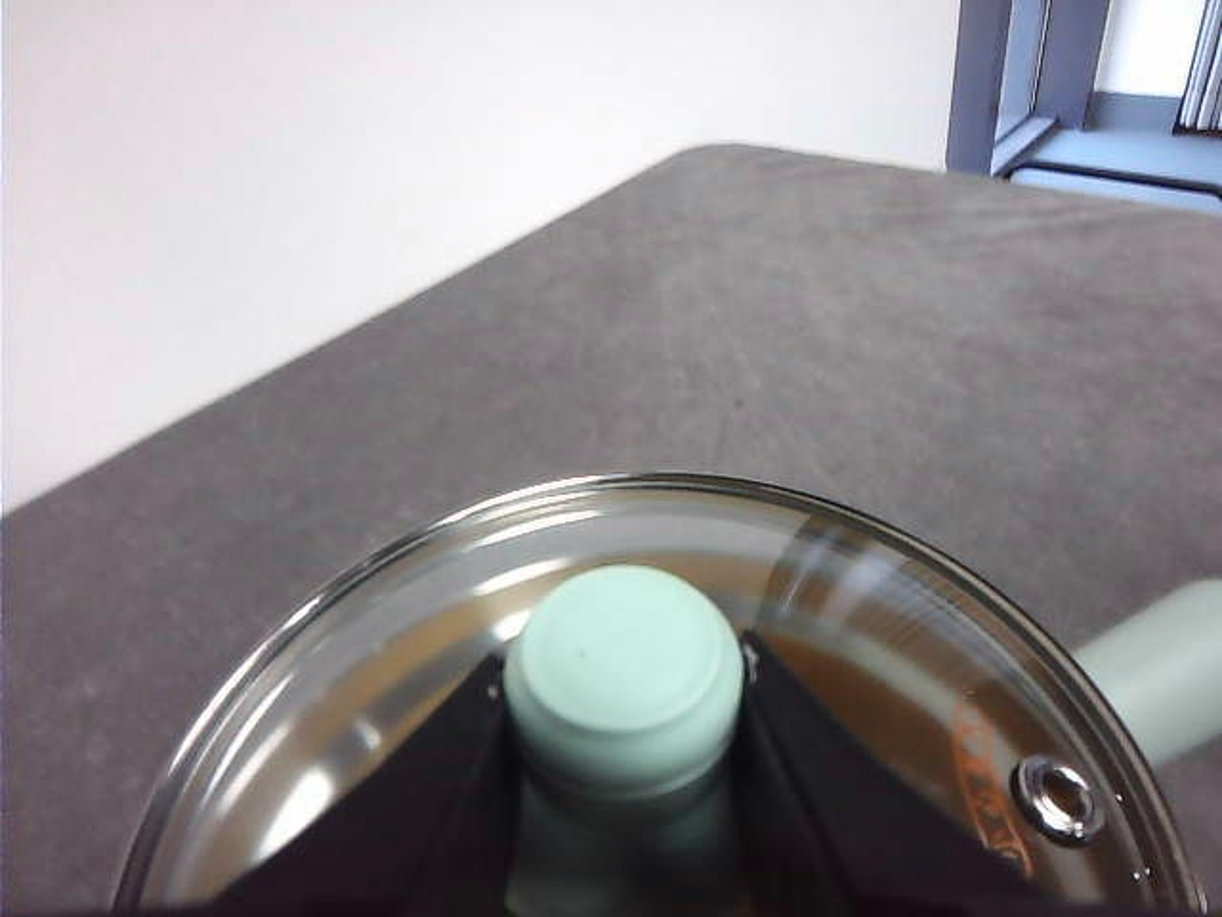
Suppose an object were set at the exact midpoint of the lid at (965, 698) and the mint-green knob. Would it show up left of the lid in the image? yes
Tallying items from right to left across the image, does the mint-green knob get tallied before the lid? no
